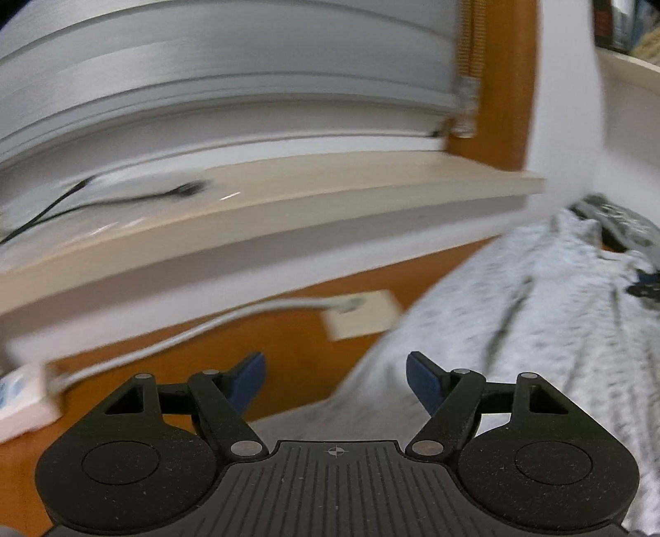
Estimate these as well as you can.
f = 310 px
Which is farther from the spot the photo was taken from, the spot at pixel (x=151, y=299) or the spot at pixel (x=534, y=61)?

The spot at pixel (x=534, y=61).

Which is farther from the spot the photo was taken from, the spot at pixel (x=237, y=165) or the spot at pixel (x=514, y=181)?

The spot at pixel (x=514, y=181).

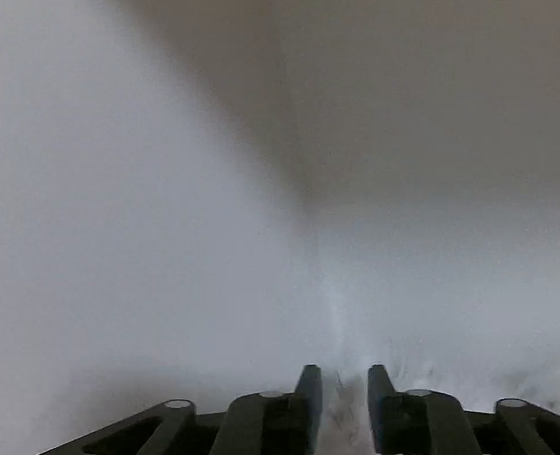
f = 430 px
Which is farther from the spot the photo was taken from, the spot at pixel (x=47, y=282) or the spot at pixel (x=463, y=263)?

The spot at pixel (x=463, y=263).

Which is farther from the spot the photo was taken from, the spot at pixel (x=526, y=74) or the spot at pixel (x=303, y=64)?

The spot at pixel (x=303, y=64).

